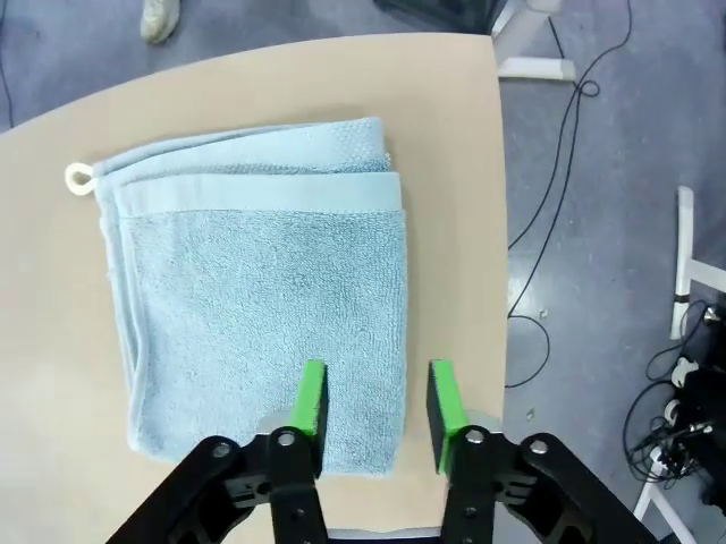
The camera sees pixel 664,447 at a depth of 1153 millimetres.
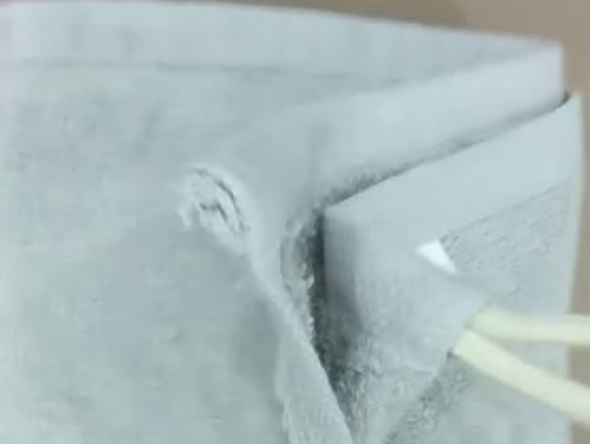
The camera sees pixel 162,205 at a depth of 228 millimetres.
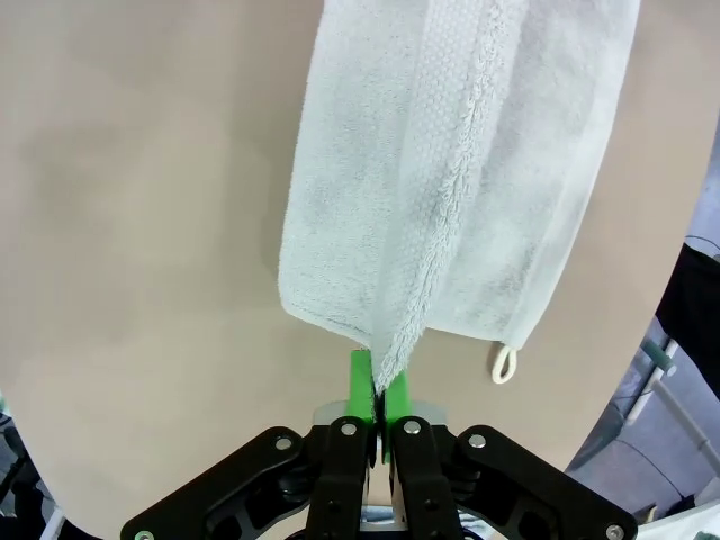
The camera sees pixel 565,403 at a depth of 308 millimetres.
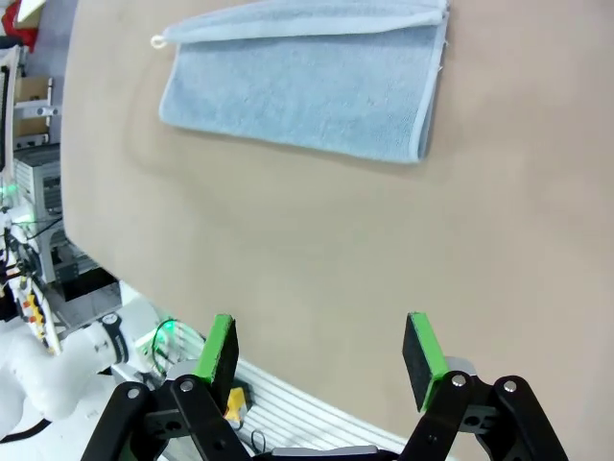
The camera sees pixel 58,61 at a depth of 2465 millimetres.
